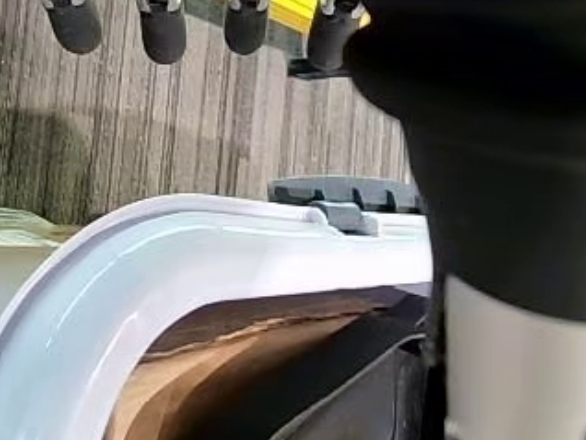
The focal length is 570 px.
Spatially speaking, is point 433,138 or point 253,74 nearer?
point 433,138

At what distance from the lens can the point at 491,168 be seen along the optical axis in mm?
68

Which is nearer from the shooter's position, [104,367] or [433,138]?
[433,138]

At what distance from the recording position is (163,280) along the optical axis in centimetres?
11.6

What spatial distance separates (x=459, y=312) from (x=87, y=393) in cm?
6.3

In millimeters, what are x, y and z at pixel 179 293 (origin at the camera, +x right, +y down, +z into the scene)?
(-24, 15, 120)

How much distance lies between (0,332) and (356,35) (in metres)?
0.08

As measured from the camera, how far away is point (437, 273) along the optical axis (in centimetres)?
8.7

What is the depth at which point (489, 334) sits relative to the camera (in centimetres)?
8.2

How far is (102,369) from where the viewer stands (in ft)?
0.34

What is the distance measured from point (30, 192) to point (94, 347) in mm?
473

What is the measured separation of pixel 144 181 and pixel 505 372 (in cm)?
59.2

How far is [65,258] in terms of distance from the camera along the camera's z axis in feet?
0.36

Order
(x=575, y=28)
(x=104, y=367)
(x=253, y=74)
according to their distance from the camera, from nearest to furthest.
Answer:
1. (x=575, y=28)
2. (x=104, y=367)
3. (x=253, y=74)

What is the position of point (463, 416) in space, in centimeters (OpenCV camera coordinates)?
(2.4, 2.9, 9.3)

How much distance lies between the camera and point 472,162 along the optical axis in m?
0.07

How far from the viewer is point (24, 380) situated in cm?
9.6

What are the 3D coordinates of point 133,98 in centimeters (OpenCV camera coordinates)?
(-17.6, -13.4, 61.0)

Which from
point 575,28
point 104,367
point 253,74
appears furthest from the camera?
point 253,74

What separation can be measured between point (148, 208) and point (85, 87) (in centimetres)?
48.4

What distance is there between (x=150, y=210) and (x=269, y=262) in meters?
0.04

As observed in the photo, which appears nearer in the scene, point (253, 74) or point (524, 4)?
point (524, 4)

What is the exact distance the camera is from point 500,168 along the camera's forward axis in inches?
2.64
